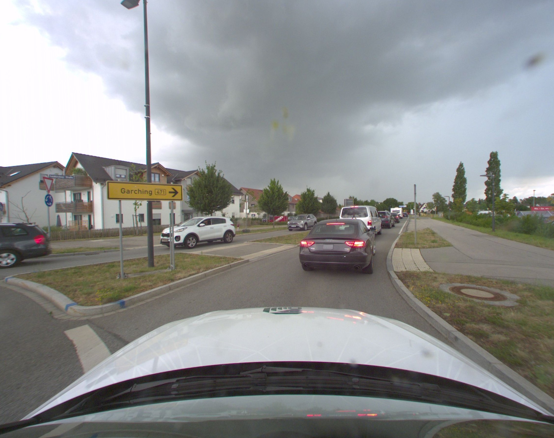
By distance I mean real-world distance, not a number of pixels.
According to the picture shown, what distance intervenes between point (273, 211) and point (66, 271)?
26456 mm

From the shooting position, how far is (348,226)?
560cm

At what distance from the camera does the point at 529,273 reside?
17.3 ft

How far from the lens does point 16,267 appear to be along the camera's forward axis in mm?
8186

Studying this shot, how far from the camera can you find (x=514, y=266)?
19.5 ft

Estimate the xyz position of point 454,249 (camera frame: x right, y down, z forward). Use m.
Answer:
(6.69, 1.12, 8.92)

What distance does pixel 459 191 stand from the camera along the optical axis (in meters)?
65.9

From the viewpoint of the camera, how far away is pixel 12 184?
29921mm

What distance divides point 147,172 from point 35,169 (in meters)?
15.3

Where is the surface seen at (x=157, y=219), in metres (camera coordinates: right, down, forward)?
(-17.09, -0.03, 33.93)

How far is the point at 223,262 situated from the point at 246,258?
940mm

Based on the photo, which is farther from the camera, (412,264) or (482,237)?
(482,237)

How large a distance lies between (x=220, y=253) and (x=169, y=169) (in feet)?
119

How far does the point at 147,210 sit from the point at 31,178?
618 inches

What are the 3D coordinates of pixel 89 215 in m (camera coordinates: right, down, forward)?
(-23.13, -0.47, 29.35)

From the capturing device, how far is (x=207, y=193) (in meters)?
22.7

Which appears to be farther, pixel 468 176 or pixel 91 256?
pixel 468 176

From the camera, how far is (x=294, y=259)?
836 cm

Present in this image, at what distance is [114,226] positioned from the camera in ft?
95.3

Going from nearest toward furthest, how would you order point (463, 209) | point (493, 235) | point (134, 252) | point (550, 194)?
1. point (134, 252)
2. point (493, 235)
3. point (550, 194)
4. point (463, 209)

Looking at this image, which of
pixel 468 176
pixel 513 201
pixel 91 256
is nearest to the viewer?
pixel 91 256

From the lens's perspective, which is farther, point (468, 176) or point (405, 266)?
point (468, 176)

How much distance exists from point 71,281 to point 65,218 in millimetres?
37500
